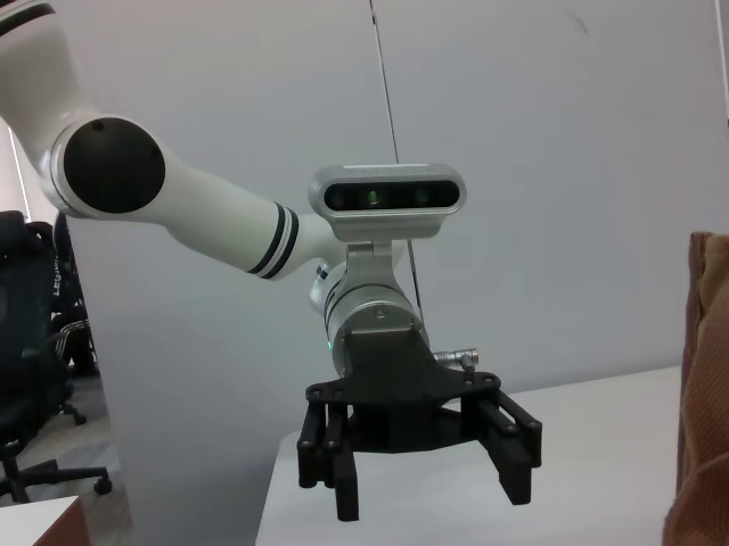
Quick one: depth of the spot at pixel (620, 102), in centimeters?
82.8 cm.
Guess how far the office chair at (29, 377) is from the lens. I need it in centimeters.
250.5 cm.
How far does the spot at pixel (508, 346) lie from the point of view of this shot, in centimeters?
86.0 cm.
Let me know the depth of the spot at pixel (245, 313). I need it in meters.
0.840 m.
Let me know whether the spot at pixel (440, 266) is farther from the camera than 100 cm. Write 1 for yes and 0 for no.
0
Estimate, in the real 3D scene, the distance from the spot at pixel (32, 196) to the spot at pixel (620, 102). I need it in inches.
184.1 in.
